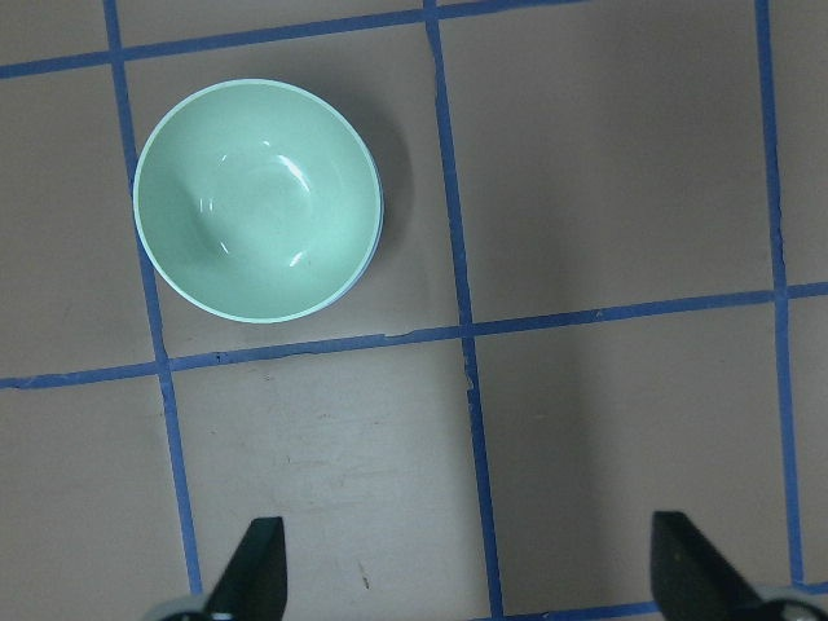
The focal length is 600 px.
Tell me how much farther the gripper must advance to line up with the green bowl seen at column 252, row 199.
11.7 inches
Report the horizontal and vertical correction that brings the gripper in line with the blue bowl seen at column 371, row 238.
1.7 inches to the left and 3.1 inches up
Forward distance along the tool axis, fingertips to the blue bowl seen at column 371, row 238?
9.3 inches
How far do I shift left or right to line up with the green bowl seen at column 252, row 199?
5.4 inches to the left
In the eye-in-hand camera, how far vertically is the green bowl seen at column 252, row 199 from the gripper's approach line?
4.3 inches up
